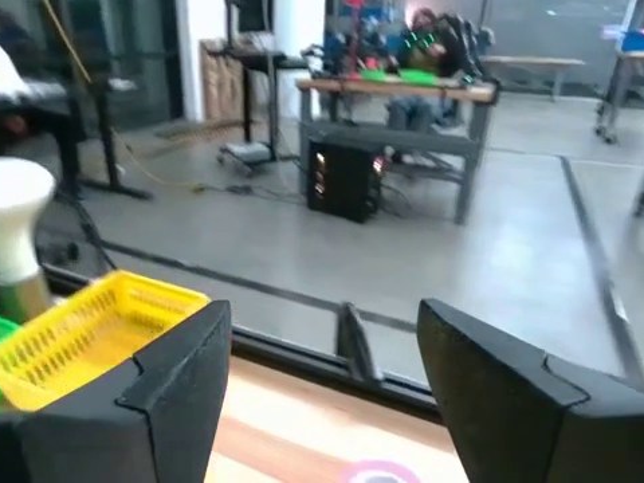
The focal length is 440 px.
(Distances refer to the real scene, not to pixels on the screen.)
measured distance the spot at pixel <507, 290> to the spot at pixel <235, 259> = 1.40 m.
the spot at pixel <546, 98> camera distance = 4.86 m.
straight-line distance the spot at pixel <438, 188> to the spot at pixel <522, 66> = 2.23 m.
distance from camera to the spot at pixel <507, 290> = 2.20 m.
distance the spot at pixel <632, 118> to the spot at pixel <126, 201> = 4.94 m.
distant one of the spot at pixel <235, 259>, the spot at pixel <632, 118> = The spot at pixel <632, 118>.
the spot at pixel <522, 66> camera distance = 4.78 m.
